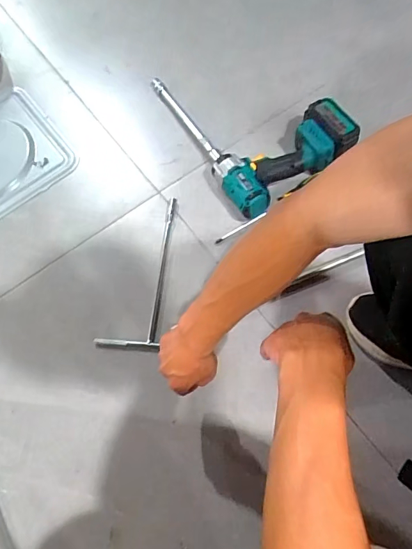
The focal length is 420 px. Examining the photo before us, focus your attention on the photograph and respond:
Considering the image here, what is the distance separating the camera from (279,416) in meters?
0.312

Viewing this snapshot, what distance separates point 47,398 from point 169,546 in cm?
28.2

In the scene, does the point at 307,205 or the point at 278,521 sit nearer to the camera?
the point at 278,521

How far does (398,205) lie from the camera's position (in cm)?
29.0

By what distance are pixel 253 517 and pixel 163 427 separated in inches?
6.91

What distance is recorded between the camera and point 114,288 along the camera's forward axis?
771mm

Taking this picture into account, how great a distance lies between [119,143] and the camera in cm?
85.5

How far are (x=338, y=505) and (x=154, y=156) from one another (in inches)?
27.95

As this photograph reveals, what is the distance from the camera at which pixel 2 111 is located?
0.889 metres

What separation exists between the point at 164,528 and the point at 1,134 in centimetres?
79.4

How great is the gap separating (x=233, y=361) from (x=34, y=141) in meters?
0.600

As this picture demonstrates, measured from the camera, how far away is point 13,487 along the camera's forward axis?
24.54 inches

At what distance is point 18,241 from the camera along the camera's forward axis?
2.541 ft

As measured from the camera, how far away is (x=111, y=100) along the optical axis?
2.893 feet

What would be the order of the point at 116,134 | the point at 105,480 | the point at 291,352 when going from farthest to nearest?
the point at 116,134 > the point at 105,480 > the point at 291,352

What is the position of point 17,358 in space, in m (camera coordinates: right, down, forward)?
(-0.310, 0.138, 0.699)

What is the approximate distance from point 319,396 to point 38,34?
4.111 feet

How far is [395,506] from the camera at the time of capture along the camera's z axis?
1.912ft

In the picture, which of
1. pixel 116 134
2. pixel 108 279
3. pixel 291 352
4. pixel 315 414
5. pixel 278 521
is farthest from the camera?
pixel 116 134

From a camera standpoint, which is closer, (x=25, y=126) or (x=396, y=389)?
(x=396, y=389)

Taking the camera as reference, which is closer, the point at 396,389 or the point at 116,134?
the point at 396,389

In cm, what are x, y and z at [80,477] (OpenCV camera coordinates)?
(-18.5, 29.7, 62.3)

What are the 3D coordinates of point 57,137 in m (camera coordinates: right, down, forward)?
(-0.310, -0.288, 0.889)
